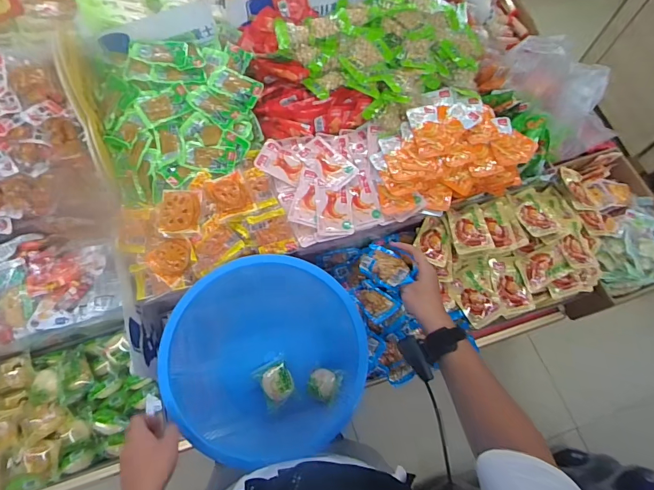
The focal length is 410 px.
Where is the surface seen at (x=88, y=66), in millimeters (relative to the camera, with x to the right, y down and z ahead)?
(-494, -371, 842)

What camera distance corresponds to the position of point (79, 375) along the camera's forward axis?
76.2 centimetres

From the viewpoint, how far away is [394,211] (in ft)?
2.682

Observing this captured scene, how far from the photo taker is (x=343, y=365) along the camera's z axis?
739 mm

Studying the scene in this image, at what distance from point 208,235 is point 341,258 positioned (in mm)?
282

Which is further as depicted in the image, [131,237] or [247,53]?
[247,53]

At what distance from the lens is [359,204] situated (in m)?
0.822

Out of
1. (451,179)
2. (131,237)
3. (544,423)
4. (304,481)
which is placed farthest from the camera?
(544,423)

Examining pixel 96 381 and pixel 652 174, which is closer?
pixel 96 381

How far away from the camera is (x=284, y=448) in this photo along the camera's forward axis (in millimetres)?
705

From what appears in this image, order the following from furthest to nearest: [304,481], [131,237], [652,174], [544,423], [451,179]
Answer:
[652,174] → [544,423] → [451,179] → [131,237] → [304,481]

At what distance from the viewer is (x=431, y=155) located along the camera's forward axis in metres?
0.831

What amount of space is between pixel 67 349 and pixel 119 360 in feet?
0.400

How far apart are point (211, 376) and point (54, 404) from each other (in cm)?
28.5

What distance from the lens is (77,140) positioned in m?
0.781

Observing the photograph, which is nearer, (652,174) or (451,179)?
(451,179)

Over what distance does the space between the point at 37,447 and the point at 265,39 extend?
2.980 ft

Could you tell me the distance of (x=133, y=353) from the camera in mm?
689

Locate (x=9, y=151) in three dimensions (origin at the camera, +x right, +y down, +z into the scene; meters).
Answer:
(-0.598, -0.175, 0.764)

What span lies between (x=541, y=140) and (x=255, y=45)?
0.658m

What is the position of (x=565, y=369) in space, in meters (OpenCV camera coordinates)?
(0.854, 0.444, 1.452)

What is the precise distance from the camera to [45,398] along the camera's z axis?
74.0 cm

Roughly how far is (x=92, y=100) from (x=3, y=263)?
14.47 inches
